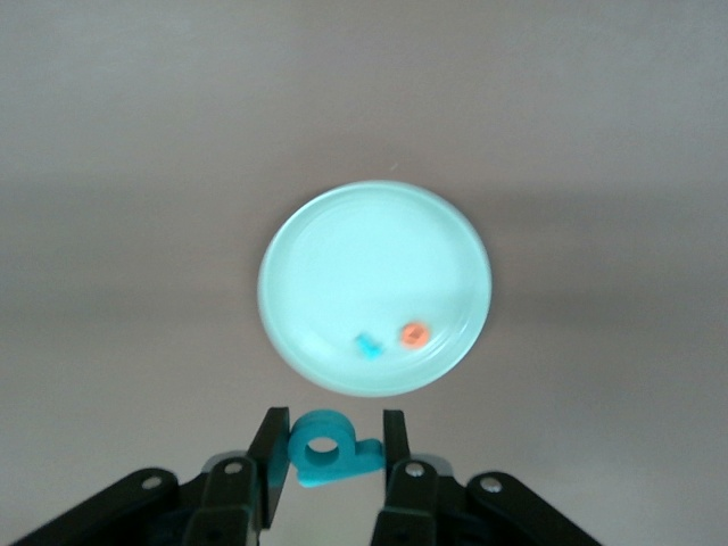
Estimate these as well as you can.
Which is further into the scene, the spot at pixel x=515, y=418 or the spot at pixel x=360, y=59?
the spot at pixel x=515, y=418
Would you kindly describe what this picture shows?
A black gripper holds a teal piece with a ring-shaped end near a pale mint-green plate, which has a small orange item and a small blue item on it, on a plain greyish surface.
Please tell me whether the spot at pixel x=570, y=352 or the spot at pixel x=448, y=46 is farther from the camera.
the spot at pixel x=570, y=352
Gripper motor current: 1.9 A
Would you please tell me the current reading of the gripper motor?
The gripper motor current reads 1.9 A.
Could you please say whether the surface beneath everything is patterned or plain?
The surface looks plain and greyish, with only soft shadows across it.
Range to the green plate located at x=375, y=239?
38.5 centimeters
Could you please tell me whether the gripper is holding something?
Yes, there is an object held between the gripper's jaws.
